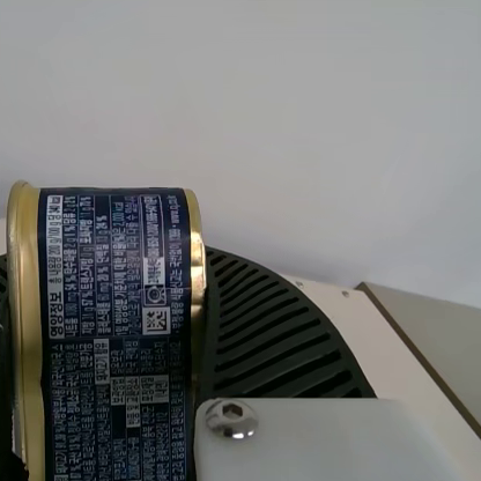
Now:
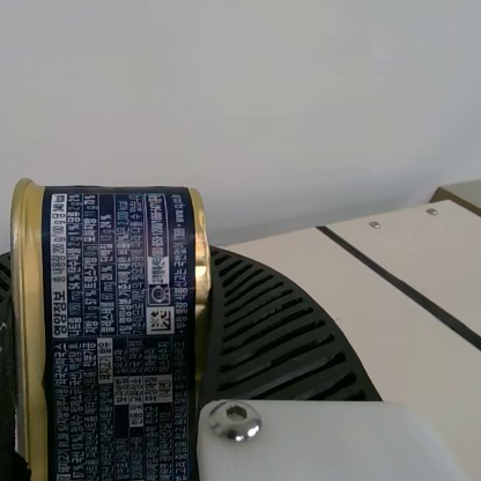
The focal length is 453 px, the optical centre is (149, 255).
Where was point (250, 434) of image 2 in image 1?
on the gripper
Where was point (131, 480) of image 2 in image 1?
moved
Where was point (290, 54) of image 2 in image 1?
[270, 147]
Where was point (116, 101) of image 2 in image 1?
[146, 133]
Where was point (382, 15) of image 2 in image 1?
[340, 144]
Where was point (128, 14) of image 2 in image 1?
[174, 84]
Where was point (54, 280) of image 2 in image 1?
moved
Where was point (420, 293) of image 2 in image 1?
hidden
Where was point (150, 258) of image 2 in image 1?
moved
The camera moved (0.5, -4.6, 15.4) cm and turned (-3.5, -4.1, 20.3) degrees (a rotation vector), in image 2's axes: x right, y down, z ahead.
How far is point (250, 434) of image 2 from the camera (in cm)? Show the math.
In image 1: it moves with the camera, so can't triangulate
Depth by eye ≈ 6.6 cm
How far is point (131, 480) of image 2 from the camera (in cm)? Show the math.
In image 1: it moved, so can't triangulate
Depth by eye ≈ 11.0 cm
